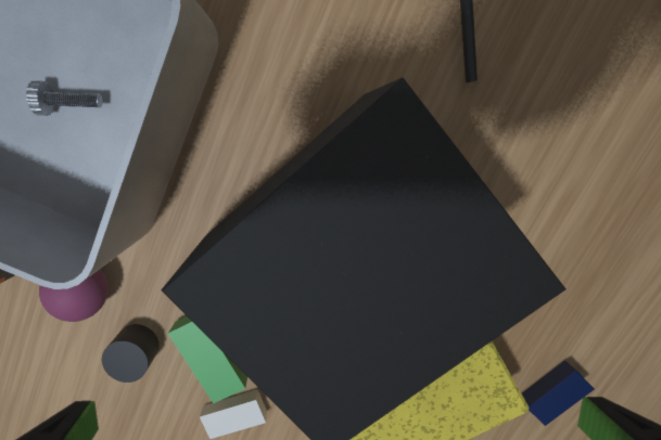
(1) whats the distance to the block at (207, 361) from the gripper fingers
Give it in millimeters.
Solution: About 213 mm.
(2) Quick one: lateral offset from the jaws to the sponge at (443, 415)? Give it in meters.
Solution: Right: 0.088 m.
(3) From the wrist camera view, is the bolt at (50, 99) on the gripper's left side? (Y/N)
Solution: Y.
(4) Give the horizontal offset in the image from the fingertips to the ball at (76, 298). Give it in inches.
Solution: Left: 5.3 in.
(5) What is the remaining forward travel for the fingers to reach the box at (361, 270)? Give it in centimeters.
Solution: About 9.7 cm.
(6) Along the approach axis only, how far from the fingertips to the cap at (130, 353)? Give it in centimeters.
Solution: About 17.5 cm.
